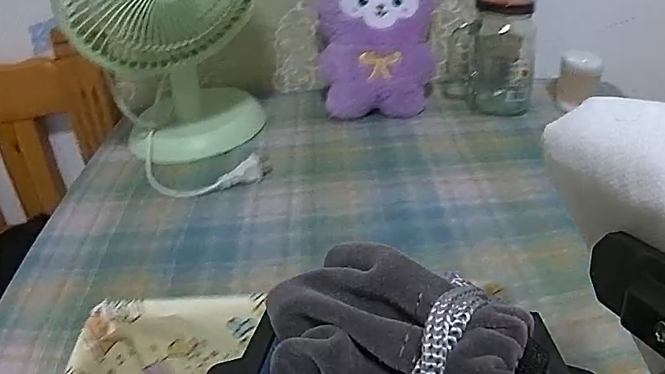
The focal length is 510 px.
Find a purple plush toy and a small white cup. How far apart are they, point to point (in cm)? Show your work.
Purple plush toy: at (378, 40), depth ≈ 56.9 cm
Small white cup: at (580, 77), depth ≈ 60.4 cm
Gap in the image plane ≈ 25.5 cm
Depth gap = 60.4 - 56.9 = 3.5 cm
Straight-line distance = √(gap in the image plane² + depth gap²) = √(25.5² + 3.5²) = 25.7 cm
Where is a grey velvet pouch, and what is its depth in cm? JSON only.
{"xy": [386, 371], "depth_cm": 9.1}
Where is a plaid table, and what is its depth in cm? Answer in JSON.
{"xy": [378, 180], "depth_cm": 49.6}
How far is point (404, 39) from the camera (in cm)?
57.8
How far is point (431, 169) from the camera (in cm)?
51.2
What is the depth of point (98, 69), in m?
0.582
